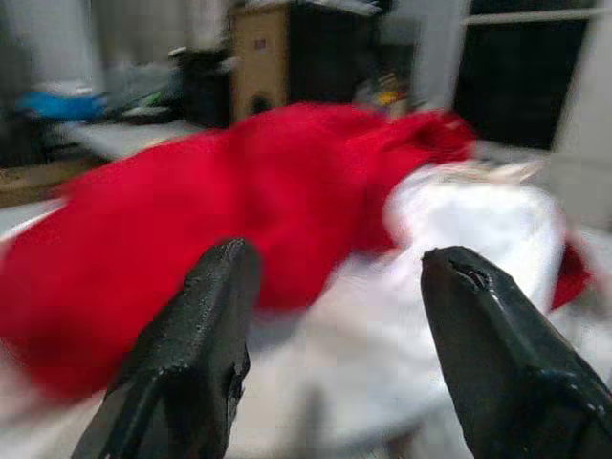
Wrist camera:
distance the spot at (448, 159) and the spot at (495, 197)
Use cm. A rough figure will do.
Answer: Around 7 cm, point to point.
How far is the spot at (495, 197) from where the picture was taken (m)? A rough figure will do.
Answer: Estimated at 0.27 m.
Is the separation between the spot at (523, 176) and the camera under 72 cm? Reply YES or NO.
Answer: YES
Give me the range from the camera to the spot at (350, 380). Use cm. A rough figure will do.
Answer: 17 cm.
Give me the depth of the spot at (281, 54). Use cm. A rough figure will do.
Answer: I'd estimate 95 cm.
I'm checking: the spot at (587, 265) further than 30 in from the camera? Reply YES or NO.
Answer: NO
